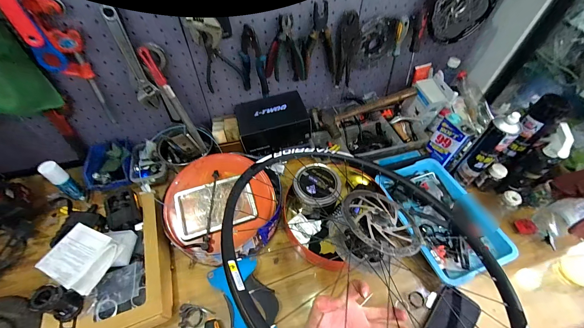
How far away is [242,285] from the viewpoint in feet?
1.13

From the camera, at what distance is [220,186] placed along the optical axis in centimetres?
66.9

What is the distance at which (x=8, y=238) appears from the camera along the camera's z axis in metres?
0.65

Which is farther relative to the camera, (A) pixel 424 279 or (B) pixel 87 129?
(B) pixel 87 129

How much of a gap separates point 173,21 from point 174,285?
2.036ft

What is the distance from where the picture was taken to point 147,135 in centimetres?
80.8

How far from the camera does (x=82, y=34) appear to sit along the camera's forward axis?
1.848 feet

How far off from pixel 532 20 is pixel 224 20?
2.709 feet

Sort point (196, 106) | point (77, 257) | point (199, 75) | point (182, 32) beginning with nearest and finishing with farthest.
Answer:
point (77, 257) → point (182, 32) → point (199, 75) → point (196, 106)

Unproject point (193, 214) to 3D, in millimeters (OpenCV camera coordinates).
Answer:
(-246, 126, 638)

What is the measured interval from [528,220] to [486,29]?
0.56 meters

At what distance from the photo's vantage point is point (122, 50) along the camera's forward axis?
1.889 feet

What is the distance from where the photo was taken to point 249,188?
669 millimetres

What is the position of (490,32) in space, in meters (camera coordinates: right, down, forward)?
(0.582, -0.385, 0.748)

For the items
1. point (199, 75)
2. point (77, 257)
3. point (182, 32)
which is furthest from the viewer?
point (199, 75)

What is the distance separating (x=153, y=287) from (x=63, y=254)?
20.3cm

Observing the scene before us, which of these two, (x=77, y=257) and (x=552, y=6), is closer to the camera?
(x=77, y=257)

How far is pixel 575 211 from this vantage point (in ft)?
2.12

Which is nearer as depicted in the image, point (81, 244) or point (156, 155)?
point (81, 244)

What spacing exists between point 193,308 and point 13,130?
0.70 metres

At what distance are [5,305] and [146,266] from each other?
29.2 cm

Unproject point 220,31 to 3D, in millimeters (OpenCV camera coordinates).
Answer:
(-154, -283, 544)

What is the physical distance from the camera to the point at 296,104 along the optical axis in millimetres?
791
